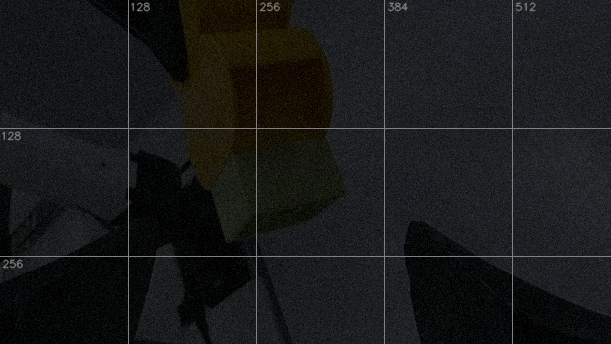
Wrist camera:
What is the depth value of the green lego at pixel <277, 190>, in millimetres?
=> about 144 millimetres
